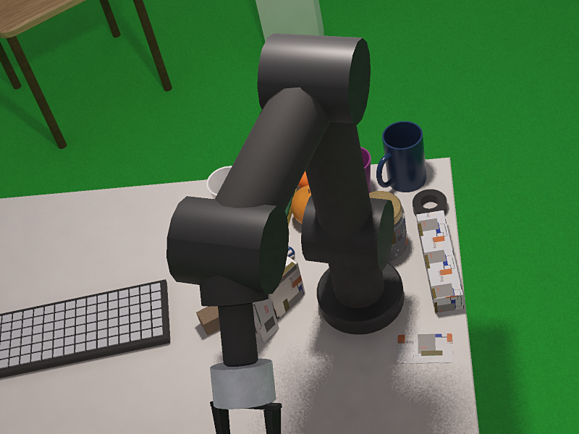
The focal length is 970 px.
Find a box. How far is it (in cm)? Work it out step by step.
Location: (440, 262)
Opposite edges: (425, 264), (454, 258)
Apparent span = √((454 − 425)² + (264 − 258)²) = 30 px
Physical span ≈ 4.8 cm
Distance = focal length × physical span / apparent span = 970 × 4.8 / 30 = 155.2 cm
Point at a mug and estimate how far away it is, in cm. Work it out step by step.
Location: (403, 160)
Opposite edges: (401, 121), (401, 192)
Apparent span = 192 − 121 = 71 px
Physical span ≈ 12.6 cm
Distance = focal length × physical span / apparent span = 970 × 12.6 / 71 = 172.1 cm
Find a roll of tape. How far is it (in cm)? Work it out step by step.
Location: (429, 198)
Opposite edges: (412, 203), (446, 201)
Apparent span = √((446 − 412)² + (203 − 201)²) = 34 px
Physical span ≈ 5.9 cm
Distance = focal length × physical span / apparent span = 970 × 5.9 / 34 = 168.3 cm
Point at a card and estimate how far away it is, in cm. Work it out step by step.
Location: (425, 349)
Opposite edges: (397, 349), (452, 348)
Apparent span = √((452 − 397)² + (349 − 348)²) = 55 px
Physical span ≈ 8.6 cm
Distance = focal length × physical span / apparent span = 970 × 8.6 / 55 = 151.7 cm
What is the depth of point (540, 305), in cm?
233.6
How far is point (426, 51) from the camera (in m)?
3.02
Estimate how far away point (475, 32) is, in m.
3.04
